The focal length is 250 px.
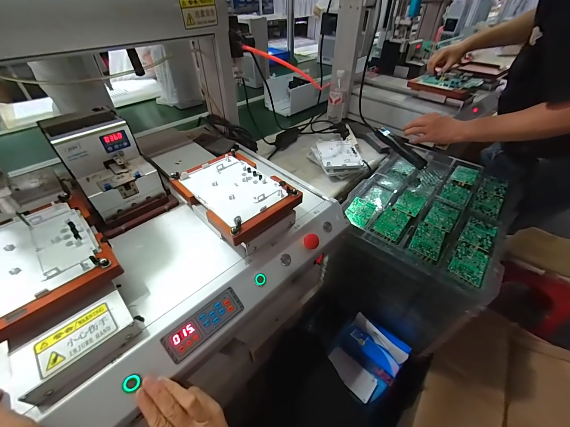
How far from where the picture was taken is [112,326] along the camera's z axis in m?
0.319

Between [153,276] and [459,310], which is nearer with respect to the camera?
[153,276]

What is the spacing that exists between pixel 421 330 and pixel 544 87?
2.011ft

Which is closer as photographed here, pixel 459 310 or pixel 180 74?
pixel 459 310

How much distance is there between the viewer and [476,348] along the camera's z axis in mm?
765

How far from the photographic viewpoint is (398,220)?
62.0 cm

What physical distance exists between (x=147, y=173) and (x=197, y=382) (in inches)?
18.23

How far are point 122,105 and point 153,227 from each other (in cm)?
138.3

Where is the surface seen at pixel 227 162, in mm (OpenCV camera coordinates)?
(-122, -110, 540)

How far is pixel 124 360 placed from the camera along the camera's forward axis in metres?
0.319

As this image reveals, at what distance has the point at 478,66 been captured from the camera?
1047 mm

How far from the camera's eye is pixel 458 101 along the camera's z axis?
86.0 cm

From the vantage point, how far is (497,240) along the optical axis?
0.571 metres

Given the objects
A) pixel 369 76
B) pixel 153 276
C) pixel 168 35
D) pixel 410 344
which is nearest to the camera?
pixel 153 276

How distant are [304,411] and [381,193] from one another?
57.7 cm

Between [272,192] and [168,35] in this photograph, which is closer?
[272,192]

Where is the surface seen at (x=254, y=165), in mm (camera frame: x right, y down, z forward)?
(-64, -101, 533)

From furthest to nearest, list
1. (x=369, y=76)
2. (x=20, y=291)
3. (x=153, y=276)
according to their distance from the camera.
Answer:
(x=369, y=76) > (x=153, y=276) > (x=20, y=291)

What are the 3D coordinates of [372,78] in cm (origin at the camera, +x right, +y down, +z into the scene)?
(37.6, -58.1, 108.5)

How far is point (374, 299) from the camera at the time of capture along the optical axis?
2.294 ft

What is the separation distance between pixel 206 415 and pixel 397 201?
606 mm

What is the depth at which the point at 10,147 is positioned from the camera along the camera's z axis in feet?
3.960

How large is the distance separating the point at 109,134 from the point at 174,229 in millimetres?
212
